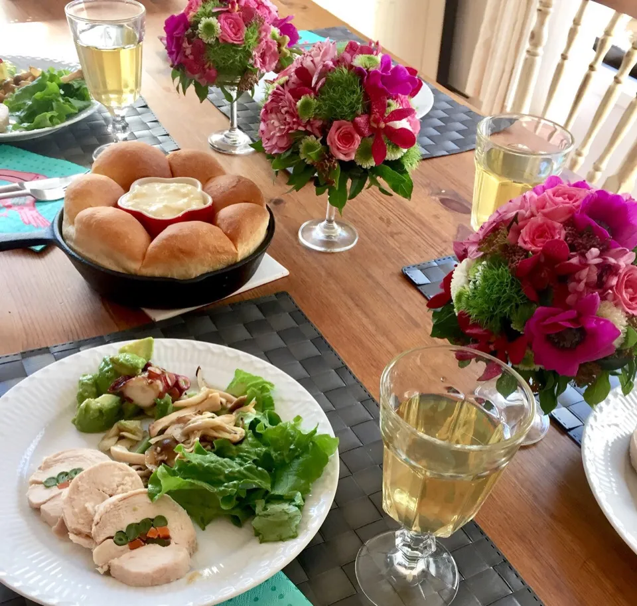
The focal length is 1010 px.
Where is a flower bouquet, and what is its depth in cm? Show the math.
Pixel: (342, 129)
Endpoints: (330, 251), (350, 42)
Apparent size = √((350 − 330)² + (251 − 42)²) = 210 px
Actual size ≈ 19.3 cm
Distance from the camera = focal length × actual size ÷ apparent size = 1010 × 19.3 ÷ 210 = 92.8 cm
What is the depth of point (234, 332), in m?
0.93
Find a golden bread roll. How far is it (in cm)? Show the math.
Pixel: (188, 251)
Endpoints: (144, 259), (232, 243)
Apparent size = √((232 − 144)² + (259 − 243)²) = 89 px
Actual size ≈ 8.0 cm
Distance from the camera = focal length × actual size ÷ apparent size = 1010 × 8.0 ÷ 89 = 90.8 cm
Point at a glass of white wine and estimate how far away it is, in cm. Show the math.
Pixel: (515, 158)
Endpoints: (471, 225), (551, 121)
Apparent size = √((551 − 471)² + (225 − 121)²) = 131 px
Actual size ≈ 12.4 cm
Distance from the camera = focal length × actual size ÷ apparent size = 1010 × 12.4 ÷ 131 = 95.6 cm
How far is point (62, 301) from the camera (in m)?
0.95
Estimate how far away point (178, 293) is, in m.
0.92
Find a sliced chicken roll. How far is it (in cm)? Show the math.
Pixel: (143, 539)
Endpoints: (93, 525), (192, 553)
Apparent size = √((192 − 93)² + (553 − 525)²) = 103 px
Actual size ≈ 7.3 cm
Distance from the camera = focal length × actual size ÷ apparent size = 1010 × 7.3 ÷ 103 = 71.6 cm
